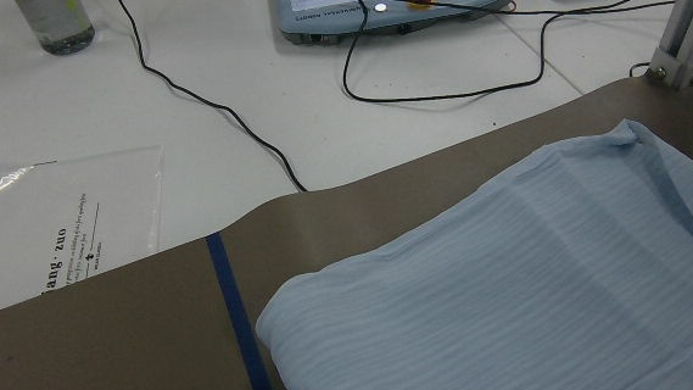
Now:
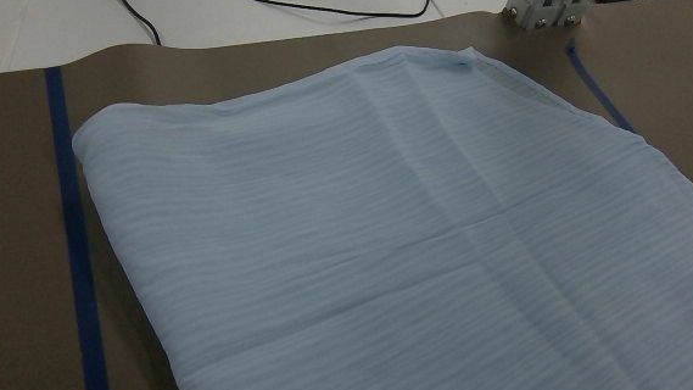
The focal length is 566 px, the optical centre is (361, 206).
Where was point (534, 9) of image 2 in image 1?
[686, 66]
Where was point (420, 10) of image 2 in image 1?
[537, 75]
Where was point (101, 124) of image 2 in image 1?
[283, 309]
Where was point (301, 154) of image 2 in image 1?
[477, 288]
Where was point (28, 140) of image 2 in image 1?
[207, 322]
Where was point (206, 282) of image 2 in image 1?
out of view
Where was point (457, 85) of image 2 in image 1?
[624, 173]
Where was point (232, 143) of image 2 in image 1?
[404, 290]
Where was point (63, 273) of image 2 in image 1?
out of view
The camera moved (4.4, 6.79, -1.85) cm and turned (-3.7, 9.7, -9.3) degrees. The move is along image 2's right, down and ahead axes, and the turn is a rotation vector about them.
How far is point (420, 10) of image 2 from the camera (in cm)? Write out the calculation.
Match in image 1: (537, 75)
Lens distortion: small
Corrected for the turn = (537, 75) rotated by (3.7, -9.7, 9.3) degrees = (459, 64)
Disparity in y = 64 - 10 = 54 px
Pixels from centre = 64 - 206 = -142 px
Depth = (focal length * move down - pixels from centre * move ahead) / disparity = (566 * 6.79 - (-142) * (-1.85)) / 54 = (3843.14 - 262.7) / 54 = 3580.44 / 54 = 66.3 cm
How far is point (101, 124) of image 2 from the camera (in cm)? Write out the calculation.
Match in image 1: (283, 309)
Lens distortion: small
Corrected for the turn = (283, 309) rotated by (3.7, -9.7, 9.3) degrees = (170, 253)
Disparity in y = 253 - 124 = 129 px
Pixels from centre = 253 - 206 = 47 px
Depth = (focal length * move down - pixels from centre * move ahead) / disparity = (566 * 6.79 - 47 * (-1.85)) / 129 = (3843.14 - (-86.95)) / 129 = 3930.09 / 129 = 30.5 cm
